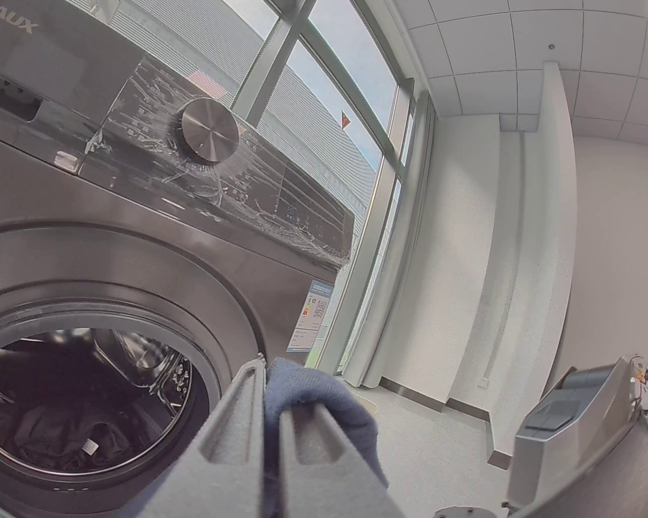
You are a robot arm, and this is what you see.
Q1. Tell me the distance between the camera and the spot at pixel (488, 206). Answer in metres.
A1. 2.26 m

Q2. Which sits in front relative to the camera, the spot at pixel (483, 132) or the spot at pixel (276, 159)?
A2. the spot at pixel (276, 159)

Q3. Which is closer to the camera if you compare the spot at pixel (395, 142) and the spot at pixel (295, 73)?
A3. the spot at pixel (295, 73)

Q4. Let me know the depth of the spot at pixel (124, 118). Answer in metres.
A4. 0.13 m

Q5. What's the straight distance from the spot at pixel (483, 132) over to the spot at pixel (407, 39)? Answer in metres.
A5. 1.23 m

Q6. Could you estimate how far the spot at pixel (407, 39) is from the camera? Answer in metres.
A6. 1.73 m

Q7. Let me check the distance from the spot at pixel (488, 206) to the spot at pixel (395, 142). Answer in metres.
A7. 1.05 m

